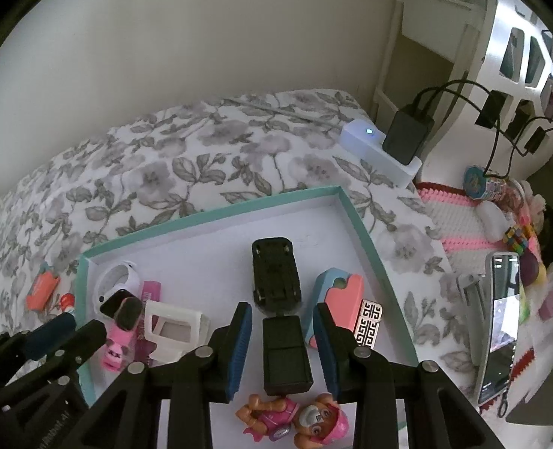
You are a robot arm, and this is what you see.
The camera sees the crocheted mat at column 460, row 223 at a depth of 25.7 centimeters.
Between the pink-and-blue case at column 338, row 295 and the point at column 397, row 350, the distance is 7.8 centimeters.
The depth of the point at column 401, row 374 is 5.8 centimeters.
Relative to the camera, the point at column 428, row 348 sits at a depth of 16.2 centimeters.
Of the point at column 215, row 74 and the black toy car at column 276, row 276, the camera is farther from the point at column 215, row 74.
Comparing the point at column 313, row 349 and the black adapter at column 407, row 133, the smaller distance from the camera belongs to the point at column 313, row 349.
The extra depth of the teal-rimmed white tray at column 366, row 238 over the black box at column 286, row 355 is 7.0 centimeters.
